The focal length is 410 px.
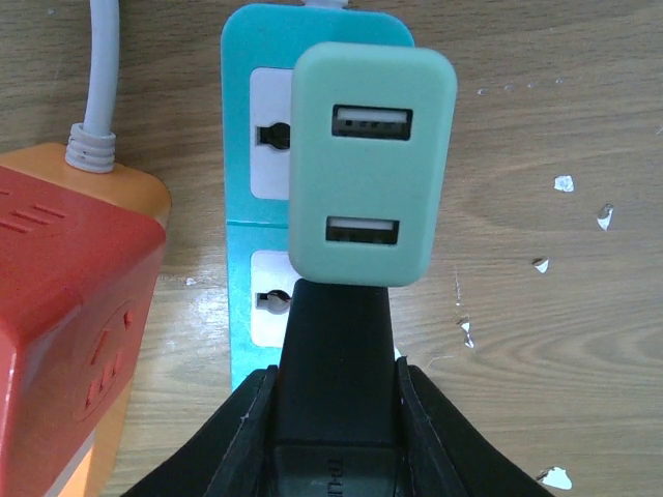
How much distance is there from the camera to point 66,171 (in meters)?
0.120

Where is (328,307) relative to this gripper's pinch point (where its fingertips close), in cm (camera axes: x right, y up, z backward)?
(-0.2, 1.9, -0.3)

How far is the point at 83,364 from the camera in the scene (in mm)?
86

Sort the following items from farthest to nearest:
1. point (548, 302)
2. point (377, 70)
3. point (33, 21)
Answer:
point (548, 302) → point (33, 21) → point (377, 70)

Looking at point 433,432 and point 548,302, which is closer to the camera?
point 433,432

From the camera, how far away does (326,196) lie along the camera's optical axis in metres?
0.066

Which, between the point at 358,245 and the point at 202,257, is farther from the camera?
the point at 202,257

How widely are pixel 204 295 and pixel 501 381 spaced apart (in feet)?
0.430

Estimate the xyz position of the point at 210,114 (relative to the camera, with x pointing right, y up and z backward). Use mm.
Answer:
(-40, 45, -133)

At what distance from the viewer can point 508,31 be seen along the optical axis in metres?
0.124

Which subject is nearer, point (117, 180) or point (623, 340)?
point (117, 180)

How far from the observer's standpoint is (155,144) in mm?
137

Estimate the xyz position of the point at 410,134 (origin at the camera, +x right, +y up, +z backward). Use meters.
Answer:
(0.012, 0.018, -0.063)

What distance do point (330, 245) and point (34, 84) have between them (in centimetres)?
12.5

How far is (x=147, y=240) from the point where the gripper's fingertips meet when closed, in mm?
60

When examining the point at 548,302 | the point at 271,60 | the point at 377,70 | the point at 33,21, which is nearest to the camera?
the point at 377,70

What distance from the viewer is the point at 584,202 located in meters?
0.145

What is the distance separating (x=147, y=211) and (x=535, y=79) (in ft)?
0.428

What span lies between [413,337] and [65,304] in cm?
12.7

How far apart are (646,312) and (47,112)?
235 millimetres

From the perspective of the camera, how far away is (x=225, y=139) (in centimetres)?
10.7

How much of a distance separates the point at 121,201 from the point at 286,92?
0.058 metres

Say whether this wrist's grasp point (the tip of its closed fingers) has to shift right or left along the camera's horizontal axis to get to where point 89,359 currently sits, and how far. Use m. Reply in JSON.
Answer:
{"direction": "left", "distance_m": 0.054}

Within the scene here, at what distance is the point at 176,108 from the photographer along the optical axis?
0.133 meters

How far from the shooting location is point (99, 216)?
10.0 centimetres

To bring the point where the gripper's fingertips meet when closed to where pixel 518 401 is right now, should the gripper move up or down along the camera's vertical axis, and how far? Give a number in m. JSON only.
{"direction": "down", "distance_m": 0.034}

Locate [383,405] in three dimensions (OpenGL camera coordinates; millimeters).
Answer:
(10, -30, -78)
